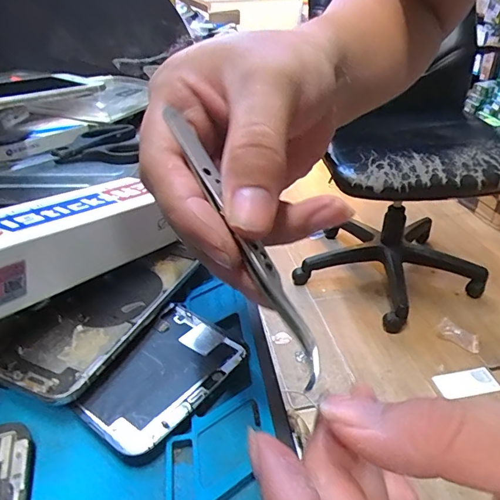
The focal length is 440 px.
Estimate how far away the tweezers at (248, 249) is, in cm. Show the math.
Edge pixels: (174, 109), (317, 381)
Real size across the view ~ 11.2 cm
Size in the image = sqrt((317 - 174)**2 + (381 - 109)**2) = 307 px
Distance = focal length * real size / size in the image = 440 * 11.2 / 307 = 16.1 cm
